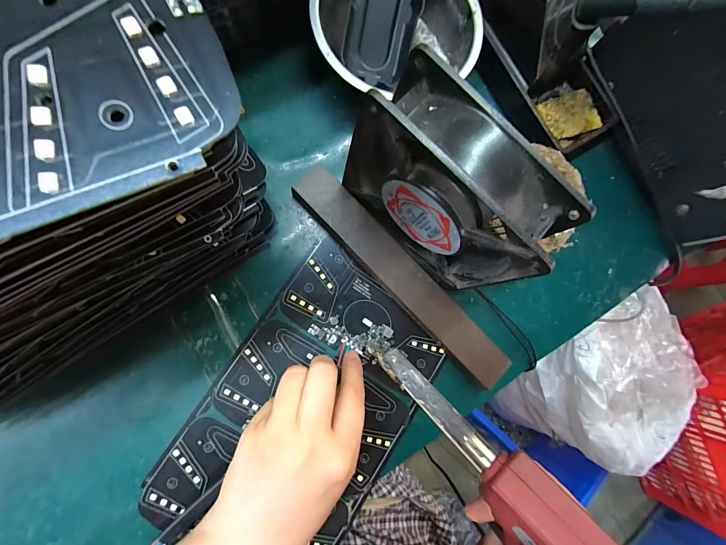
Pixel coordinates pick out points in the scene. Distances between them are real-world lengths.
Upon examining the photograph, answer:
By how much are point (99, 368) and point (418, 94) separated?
26.5cm

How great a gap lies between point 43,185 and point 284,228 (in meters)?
0.186

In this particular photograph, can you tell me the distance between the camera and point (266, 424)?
183 millimetres

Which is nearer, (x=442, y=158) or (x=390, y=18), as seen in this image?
(x=442, y=158)

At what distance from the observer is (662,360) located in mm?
622

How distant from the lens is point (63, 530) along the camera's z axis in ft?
0.697

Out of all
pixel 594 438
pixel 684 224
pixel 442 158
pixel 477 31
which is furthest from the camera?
pixel 594 438

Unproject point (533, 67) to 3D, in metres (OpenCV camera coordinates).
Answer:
(0.130, -0.157, 0.252)

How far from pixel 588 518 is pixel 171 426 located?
248 mm

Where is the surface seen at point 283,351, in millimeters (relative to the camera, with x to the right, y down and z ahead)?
(-58, 58, 242)

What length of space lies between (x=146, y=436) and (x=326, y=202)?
0.671 ft

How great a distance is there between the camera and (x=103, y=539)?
8.46 inches

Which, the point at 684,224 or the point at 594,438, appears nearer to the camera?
the point at 684,224

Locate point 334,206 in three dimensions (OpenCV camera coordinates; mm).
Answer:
(-21, -49, 245)

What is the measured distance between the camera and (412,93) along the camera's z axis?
16.3 centimetres

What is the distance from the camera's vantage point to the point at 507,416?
79.7 centimetres

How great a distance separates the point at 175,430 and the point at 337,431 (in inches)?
4.85

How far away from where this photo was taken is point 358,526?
0.327m

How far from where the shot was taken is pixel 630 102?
269 millimetres

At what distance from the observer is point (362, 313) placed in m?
0.254

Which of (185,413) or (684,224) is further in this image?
(684,224)

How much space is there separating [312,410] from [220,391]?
8.8cm

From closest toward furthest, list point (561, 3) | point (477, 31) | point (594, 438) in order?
point (561, 3) → point (477, 31) → point (594, 438)
